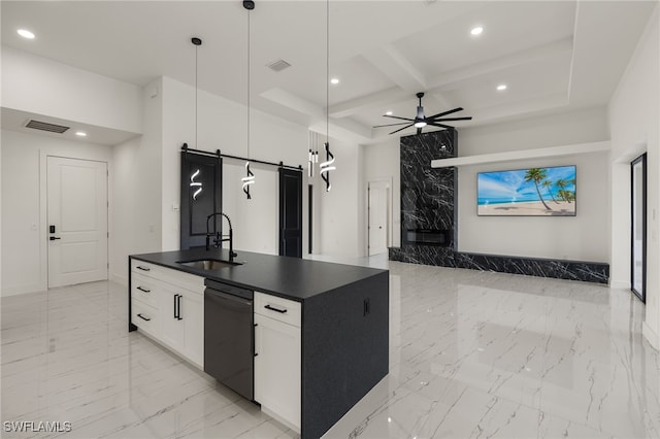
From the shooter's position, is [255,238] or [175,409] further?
[255,238]

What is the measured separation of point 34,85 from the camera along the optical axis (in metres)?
4.20

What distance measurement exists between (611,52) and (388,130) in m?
4.89

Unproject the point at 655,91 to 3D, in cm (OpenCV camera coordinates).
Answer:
(312, -123, 304)

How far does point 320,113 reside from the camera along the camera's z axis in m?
6.64

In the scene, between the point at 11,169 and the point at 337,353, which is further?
the point at 11,169

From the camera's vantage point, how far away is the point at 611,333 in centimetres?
332

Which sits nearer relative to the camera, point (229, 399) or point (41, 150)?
point (229, 399)

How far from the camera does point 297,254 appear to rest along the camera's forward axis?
6.89m

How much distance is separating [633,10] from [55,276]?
8516 millimetres

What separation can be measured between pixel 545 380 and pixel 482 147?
20.0ft

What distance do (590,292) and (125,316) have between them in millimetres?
6796

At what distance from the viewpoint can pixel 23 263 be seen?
512 cm

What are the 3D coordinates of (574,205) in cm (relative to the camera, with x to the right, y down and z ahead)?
(487, -28, 631)

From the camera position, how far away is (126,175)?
223 inches

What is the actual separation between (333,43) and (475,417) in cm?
400

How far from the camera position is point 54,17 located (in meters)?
3.45

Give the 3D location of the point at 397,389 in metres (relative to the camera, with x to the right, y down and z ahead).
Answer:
(0.49, 1.23, 2.30)

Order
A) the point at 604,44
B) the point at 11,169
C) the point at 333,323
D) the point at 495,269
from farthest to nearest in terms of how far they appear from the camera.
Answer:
the point at 495,269 > the point at 11,169 > the point at 604,44 > the point at 333,323

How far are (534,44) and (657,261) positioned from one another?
9.98ft

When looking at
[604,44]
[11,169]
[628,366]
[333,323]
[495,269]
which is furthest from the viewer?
[495,269]

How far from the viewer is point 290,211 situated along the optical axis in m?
6.71

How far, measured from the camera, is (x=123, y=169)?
5.77 meters
